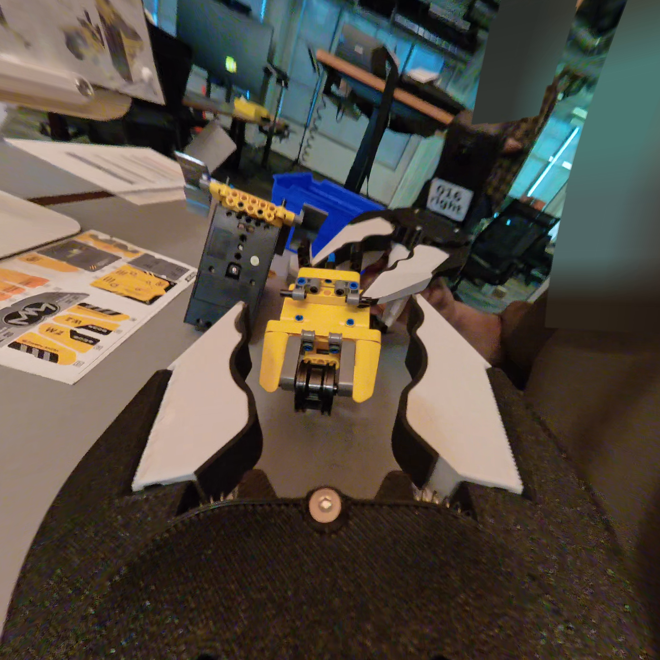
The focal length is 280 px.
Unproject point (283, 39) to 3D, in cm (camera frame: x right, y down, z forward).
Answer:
(-80.1, -496.6, 472.6)

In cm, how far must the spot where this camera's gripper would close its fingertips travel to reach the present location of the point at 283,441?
11.5

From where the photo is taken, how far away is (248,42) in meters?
4.124

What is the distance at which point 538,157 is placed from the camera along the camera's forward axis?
4.619 metres

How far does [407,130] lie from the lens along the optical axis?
1.825 metres

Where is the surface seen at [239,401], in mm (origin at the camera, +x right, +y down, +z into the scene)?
(-25, 20, 78)

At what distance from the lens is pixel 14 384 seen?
167 millimetres

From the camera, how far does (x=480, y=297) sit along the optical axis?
3568 millimetres

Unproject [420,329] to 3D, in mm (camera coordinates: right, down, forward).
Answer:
(36, 0, 109)

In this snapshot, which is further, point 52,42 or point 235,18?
point 235,18

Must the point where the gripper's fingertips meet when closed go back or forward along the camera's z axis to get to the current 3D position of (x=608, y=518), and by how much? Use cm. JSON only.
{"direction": "forward", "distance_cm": 4.1}

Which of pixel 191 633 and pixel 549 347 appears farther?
pixel 549 347

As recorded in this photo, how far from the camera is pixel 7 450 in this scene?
0.142 meters

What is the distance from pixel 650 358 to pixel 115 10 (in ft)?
1.754

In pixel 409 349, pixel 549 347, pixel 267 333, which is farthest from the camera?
pixel 549 347

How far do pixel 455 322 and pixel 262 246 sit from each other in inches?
10.07

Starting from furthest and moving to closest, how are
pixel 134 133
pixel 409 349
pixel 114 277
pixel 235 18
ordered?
pixel 235 18, pixel 134 133, pixel 114 277, pixel 409 349

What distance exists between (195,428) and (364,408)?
0.209 m

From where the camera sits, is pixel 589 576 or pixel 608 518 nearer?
pixel 589 576

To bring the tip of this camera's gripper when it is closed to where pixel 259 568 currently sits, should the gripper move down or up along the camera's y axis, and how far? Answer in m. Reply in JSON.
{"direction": "down", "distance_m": 0.052}

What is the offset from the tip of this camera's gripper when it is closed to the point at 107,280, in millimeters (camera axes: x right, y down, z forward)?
(-212, -33, 111)

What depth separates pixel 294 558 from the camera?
0.045 meters

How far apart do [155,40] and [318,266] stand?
6.763 ft

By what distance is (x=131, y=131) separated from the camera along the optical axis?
158.4 cm

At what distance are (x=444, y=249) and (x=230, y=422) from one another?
8.67 inches

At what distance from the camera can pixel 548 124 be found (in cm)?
440.5

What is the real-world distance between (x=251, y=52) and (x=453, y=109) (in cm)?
457.6
